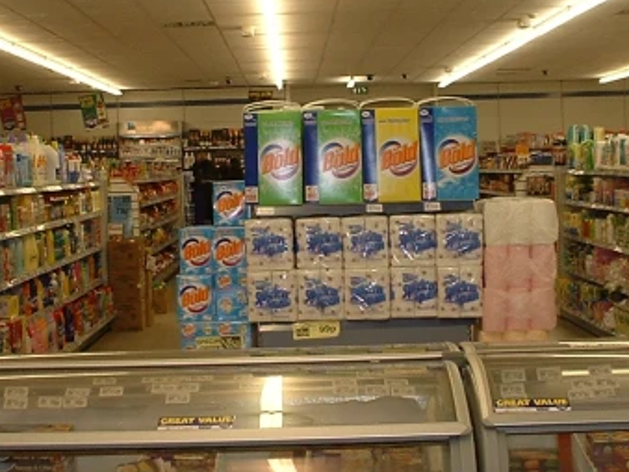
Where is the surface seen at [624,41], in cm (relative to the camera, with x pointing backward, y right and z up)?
(-1746, 524, 329)

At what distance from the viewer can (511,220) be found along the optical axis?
14.7 ft

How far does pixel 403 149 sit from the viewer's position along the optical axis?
450 centimetres

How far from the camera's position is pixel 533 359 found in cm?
296

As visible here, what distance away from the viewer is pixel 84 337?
1173 centimetres

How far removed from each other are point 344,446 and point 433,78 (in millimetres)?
22198

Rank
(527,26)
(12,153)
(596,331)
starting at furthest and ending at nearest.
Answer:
(527,26)
(596,331)
(12,153)

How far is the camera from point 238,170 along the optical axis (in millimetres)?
19219

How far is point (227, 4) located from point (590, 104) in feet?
50.3

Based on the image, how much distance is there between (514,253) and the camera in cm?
452

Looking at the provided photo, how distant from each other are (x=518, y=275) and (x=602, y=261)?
27.1ft

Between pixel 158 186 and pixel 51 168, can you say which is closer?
pixel 51 168

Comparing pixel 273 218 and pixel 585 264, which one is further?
pixel 585 264

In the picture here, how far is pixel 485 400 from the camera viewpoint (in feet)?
8.68

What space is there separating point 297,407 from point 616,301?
9728mm

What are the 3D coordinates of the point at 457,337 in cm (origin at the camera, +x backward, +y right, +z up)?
(-459, 62, -43)

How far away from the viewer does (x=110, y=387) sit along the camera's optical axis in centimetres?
288

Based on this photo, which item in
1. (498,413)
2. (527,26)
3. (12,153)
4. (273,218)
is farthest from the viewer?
(527,26)

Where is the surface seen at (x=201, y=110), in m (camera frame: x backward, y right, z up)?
(-24.54, -2.73, 3.02)

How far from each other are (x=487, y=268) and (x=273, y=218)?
0.96 metres

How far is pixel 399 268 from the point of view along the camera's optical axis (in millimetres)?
4496

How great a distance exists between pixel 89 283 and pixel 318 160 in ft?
27.7

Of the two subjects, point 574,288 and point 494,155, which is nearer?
point 574,288
